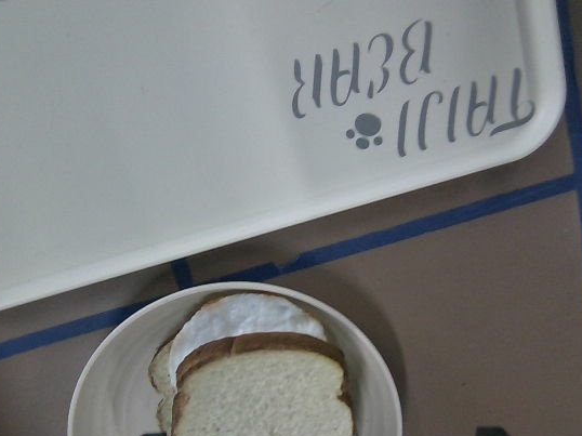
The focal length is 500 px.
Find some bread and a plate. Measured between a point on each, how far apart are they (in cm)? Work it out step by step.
Bread: pixel (263, 430), depth ≈ 28.0 cm
Plate: pixel (114, 403), depth ≈ 31.2 cm
Offset across the image ≈ 9.4 cm
Depth offset = 31.2 − 28.0 = 3.2 cm
Straight-line distance = √(offset across the image² + depth offset²) = √(9.4² + 3.2²) = 9.9 cm
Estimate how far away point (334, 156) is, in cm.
28.8
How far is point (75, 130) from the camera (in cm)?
27.9
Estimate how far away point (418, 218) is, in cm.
30.0
